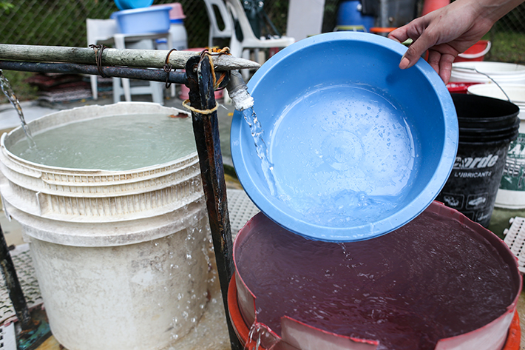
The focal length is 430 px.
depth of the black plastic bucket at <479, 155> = 1.08 metres
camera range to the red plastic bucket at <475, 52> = 1.97 metres
